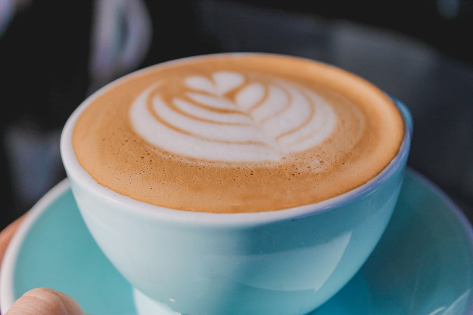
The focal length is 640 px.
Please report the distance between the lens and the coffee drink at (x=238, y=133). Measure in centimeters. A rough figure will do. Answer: 17
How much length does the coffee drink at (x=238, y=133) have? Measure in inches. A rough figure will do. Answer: 4
